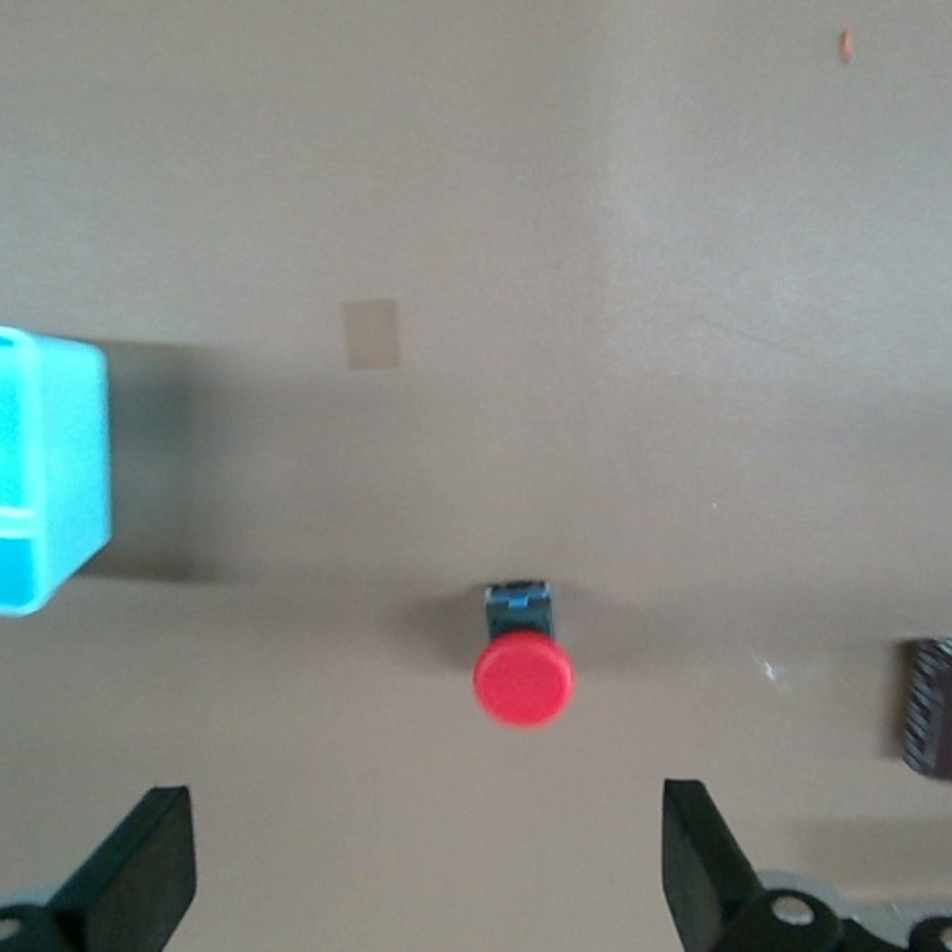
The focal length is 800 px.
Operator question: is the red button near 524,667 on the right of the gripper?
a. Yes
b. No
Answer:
a
